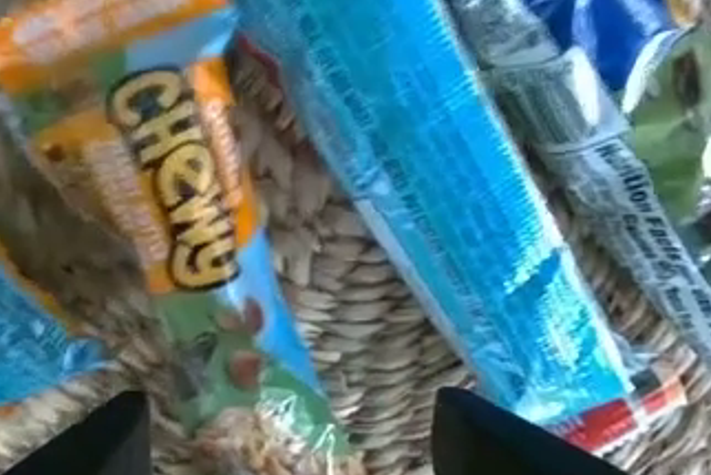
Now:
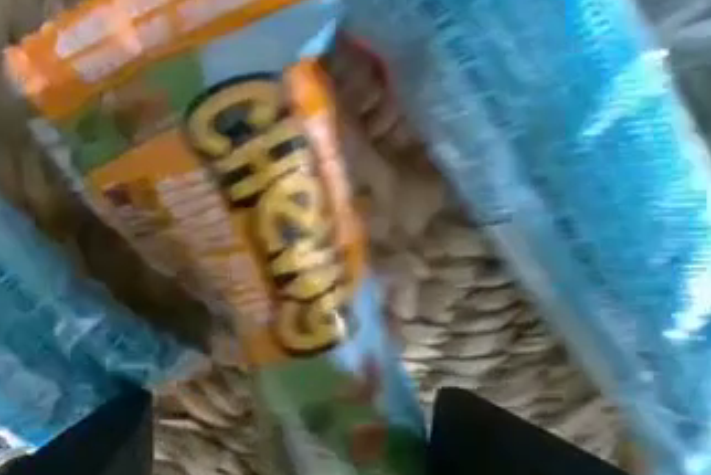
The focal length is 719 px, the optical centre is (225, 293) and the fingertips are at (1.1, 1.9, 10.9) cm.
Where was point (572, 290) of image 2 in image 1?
[417, 254]
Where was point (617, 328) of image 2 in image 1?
[454, 287]
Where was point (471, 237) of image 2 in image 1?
[353, 219]
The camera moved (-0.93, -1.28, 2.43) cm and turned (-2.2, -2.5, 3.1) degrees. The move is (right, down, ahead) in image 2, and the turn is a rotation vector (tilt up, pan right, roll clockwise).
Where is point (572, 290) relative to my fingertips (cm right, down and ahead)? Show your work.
Same point in image 1: (417, 254)
Lens distortion: small
Without the rotation = (417, 254) rotated by (2.2, 2.5, -3.1) degrees = (448, 214)
Shift in x = 448 - 572 = -124 px
Pixels from centre = 448 - 225 = 223 px
Depth = (focal length * move right - pixels from centre * move ahead) / shift = (719 * (-0.93) - 223 * 2.43) / (-124) = (-668.67 - 541.89) / (-124) = -1210.56 / (-124) = 9.8 cm
Right of the camera = (x - centre x) * depth / focal length = (572 - 225) * 9.8 / 719 = 4.7 cm
Down from the camera = (y - centre y) * depth / focal length = (290 - 293) * 9.8 / 719 = 0.0 cm
From the fingertips = (right, down, depth) - fingertips = (4.7, 0.0, 9.8) - (1.1, 1.9, 10.9) = (3.6, -1.9, -1.1) cm
Would closing now pinch that exact spot? no
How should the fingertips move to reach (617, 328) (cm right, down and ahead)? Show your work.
Same point in image 1: (454, 287)
Lens distortion: small
Without the rotation = (454, 287) rotated by (2.2, 2.5, -3.1) degrees = (488, 246)
Shift in x = 488 - 617 = -129 px
Pixels from centre = 488 - 225 = 263 px
Depth = (focal length * move right - pixels from centre * move ahead) / shift = (719 * (-0.93) - 263 * 2.43) / (-129) = (-668.67 - 639.09) / (-129) = -1307.76 / (-129) = 10.1 cm
Right of the camera = (x - centre x) * depth / focal length = (617 - 225) * 10.1 / 719 = 5.5 cm
Down from the camera = (y - centre y) * depth / focal length = (328 - 293) * 10.1 / 719 = 0.5 cm
From the fingertips = (right, down, depth) - fingertips = (5.5, 0.5, 10.1) - (1.1, 1.9, 10.9) = (4.4, -1.4, -0.8) cm
Would closing now pinch that exact spot? maybe
